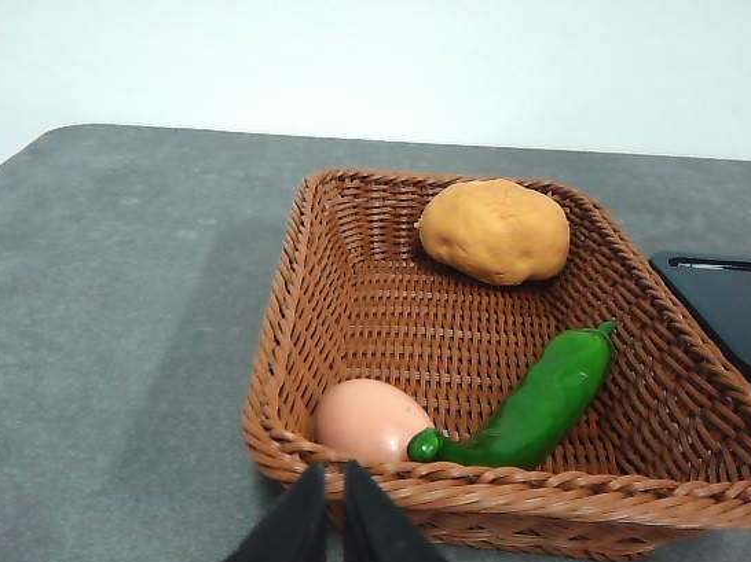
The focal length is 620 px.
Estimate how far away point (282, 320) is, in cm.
26.9
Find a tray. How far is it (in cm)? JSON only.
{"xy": [662, 461], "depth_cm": 26.2}
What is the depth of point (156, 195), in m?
0.530
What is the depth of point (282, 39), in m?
0.647
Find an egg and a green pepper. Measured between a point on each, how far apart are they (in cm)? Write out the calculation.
Egg: at (366, 419), depth ≈ 24.1 cm
Green pepper: at (554, 392), depth ≈ 27.4 cm
Difference across the image ≈ 8.4 cm
Depth difference = 27.4 - 24.1 = 3.3 cm
Straight-line distance = sqrt(difference across the image^2 + depth difference^2) = sqrt(8.4^2 + 3.3^2) = 9.0 cm
